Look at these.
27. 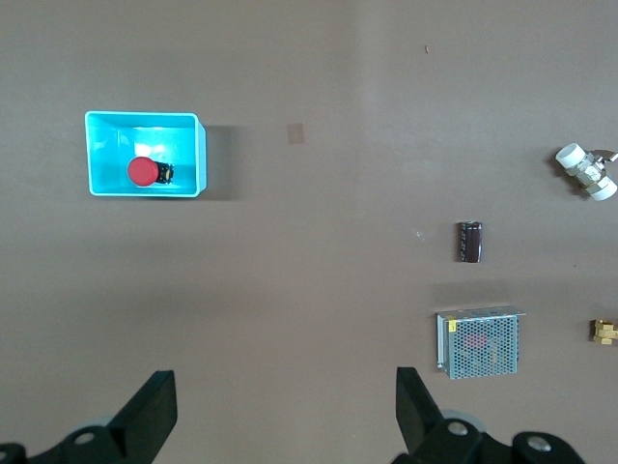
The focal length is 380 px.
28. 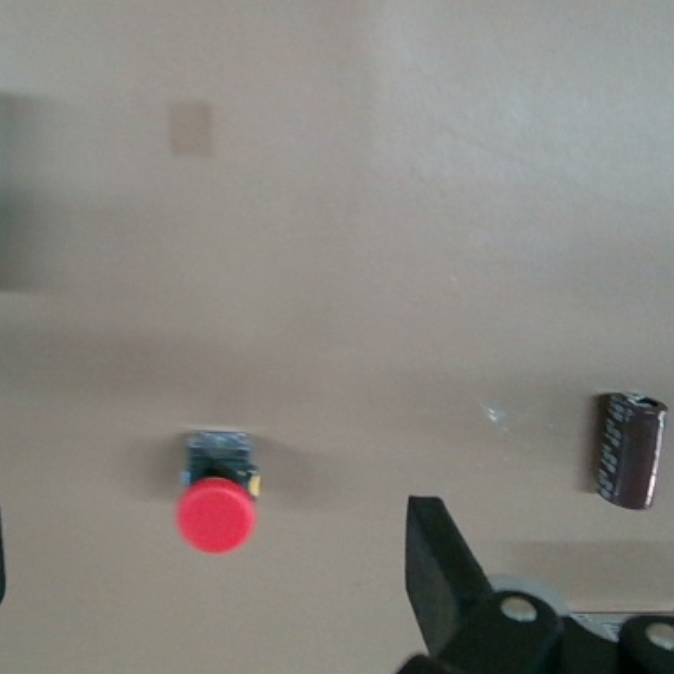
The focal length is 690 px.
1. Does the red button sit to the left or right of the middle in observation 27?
left
